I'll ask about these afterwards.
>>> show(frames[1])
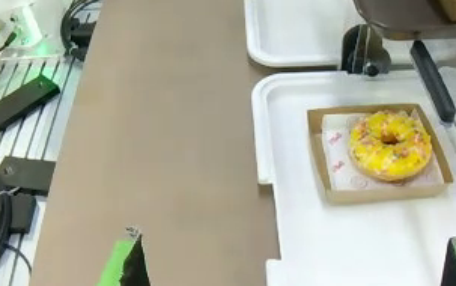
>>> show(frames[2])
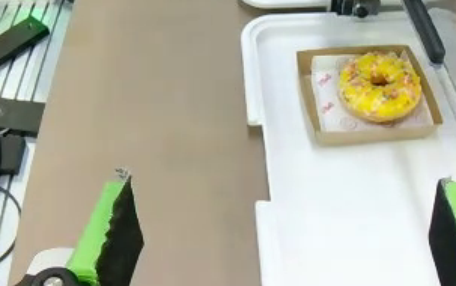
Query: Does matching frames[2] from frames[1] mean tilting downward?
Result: Yes
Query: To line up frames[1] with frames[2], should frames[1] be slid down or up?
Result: Up
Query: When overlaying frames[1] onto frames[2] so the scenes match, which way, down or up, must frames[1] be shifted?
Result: Up
